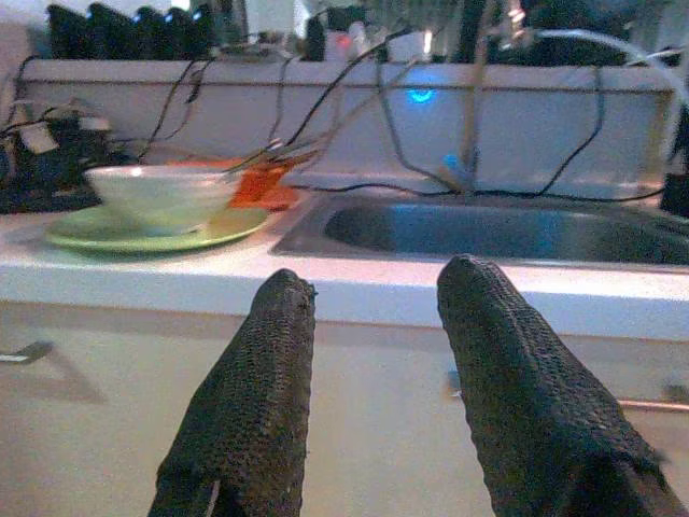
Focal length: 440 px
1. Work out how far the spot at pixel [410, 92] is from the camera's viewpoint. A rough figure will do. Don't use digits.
Thirty inches
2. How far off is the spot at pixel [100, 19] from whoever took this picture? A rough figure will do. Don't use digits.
Thirty-three inches
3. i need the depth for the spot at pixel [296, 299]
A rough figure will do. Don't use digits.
Four inches
